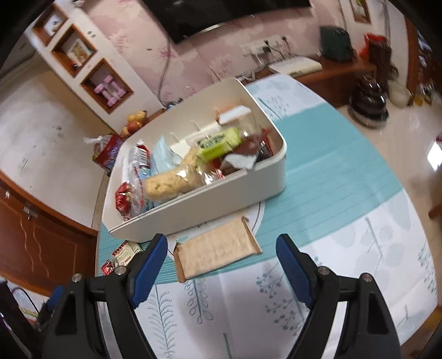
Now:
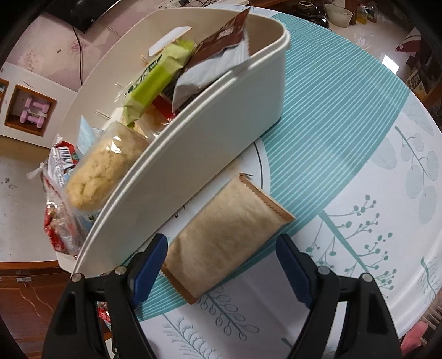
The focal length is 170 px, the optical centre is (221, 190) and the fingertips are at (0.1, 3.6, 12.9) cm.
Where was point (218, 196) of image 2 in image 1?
[226, 224]
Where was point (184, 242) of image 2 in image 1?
[196, 241]
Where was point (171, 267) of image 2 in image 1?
[181, 253]
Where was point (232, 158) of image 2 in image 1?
[242, 207]
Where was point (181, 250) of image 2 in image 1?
[192, 245]
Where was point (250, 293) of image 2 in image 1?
[219, 289]
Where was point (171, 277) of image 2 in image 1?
[178, 259]
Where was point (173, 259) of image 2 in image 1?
[184, 249]
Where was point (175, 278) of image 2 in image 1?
[180, 261]
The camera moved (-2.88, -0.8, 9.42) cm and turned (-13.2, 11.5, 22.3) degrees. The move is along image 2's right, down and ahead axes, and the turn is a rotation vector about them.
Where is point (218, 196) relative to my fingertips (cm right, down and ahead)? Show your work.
Match in image 1: (226, 224)
Lens distortion: small
Without the rotation = (226, 224) rotated by (13.2, -11.5, -22.3) degrees = (197, 188)
Disparity in x = 197 - 218 = -21 px
Pixels from centre = 197 - 221 = -24 px
Depth = (focal length · move right - pixels from centre · move ahead) / disparity = (170 · (-2.88) - (-24) · 9.42) / (-21) = (-489.6 - (-226.08)) / (-21) = -263.52 / (-21) = 12.5 cm
Right of the camera = (x - centre x) · depth / focal length = (218 - 221) · 12.5 / 170 = -0.2 cm
Down from the camera = (y - centre y) · depth / focal length = (196 - 190) · 12.5 / 170 = 0.4 cm
From the fingertips = (right, down, depth) - fingertips = (-0.2, 0.4, 12.5) - (0.1, 3.6, 12.9) = (-0.3, -3.2, -0.4) cm
If I closed now, would that point be between the fingertips? no
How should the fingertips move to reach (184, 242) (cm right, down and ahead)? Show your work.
Match in image 1: (196, 241)
Lens distortion: too large to triangulate
Depth by eye ≈ 14.1 cm
Right of the camera ≈ -3.2 cm
Down from the camera ≈ 4.6 cm
From the fingertips = (right, down, depth) - fingertips = (-3.2, 4.6, 14.1) - (0.1, 3.6, 12.9) = (-3.3, 1.0, 1.2) cm
If I closed now, would that point be between the fingertips? maybe
